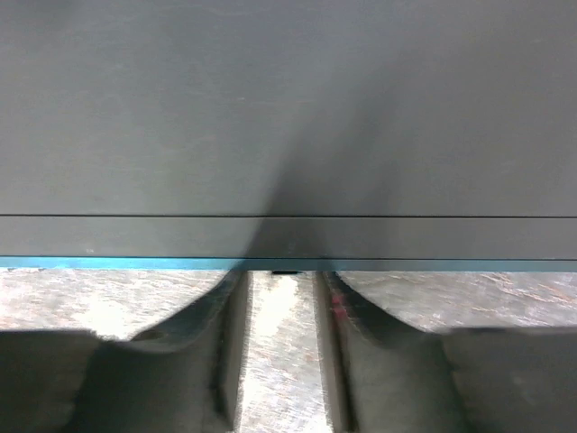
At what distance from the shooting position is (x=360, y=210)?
0.123m

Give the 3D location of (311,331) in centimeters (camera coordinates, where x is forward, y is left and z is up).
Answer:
(18.2, -1.3, -5.9)

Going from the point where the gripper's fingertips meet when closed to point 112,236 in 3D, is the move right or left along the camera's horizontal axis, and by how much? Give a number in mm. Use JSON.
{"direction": "left", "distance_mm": 62}

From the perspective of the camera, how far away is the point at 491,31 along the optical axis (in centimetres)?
11.0

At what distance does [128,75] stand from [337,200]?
0.083m

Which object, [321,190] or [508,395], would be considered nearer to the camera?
[508,395]

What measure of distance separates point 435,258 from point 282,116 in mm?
72

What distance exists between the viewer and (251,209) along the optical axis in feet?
0.411

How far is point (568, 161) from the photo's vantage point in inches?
4.55

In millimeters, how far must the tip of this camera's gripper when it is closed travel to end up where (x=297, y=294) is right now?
33

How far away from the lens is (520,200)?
0.118 metres

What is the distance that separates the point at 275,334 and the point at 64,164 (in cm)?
12.3

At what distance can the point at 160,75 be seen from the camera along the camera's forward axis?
0.118m

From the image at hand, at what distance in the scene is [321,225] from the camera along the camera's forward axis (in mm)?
125

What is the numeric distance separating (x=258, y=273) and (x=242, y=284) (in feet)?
0.194

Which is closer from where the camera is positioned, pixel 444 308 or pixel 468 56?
pixel 468 56

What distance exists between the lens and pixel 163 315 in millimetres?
183

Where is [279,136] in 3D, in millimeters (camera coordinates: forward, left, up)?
(120, 3, 28)

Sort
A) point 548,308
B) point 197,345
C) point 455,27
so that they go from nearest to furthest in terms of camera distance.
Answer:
point 197,345
point 455,27
point 548,308

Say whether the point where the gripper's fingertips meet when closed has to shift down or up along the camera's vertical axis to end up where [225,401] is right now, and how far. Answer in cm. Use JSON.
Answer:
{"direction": "down", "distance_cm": 2.0}

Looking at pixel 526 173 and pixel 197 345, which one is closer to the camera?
pixel 197 345

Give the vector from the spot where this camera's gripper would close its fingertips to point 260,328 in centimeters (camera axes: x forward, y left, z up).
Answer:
(3.4, 1.2, -3.7)

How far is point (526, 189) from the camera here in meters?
0.118

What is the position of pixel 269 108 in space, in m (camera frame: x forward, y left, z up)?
(0.119, 0.006, 0.037)

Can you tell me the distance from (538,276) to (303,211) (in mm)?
128

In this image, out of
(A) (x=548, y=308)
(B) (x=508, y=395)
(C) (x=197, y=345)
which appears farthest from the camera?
(A) (x=548, y=308)

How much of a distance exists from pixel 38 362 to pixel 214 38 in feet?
0.359
